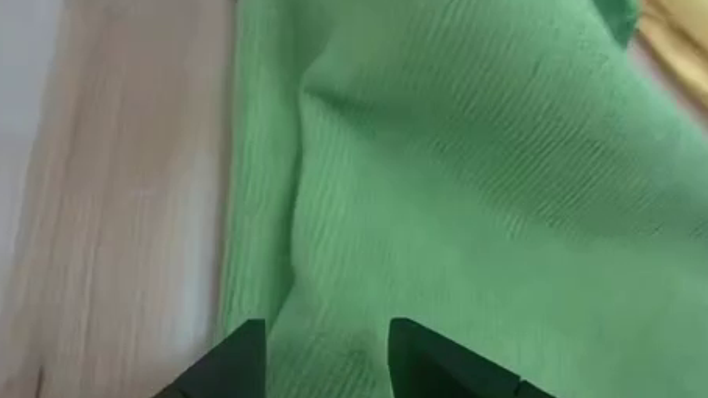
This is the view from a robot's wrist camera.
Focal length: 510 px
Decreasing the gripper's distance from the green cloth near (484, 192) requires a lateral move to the right.
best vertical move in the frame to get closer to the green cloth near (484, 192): up
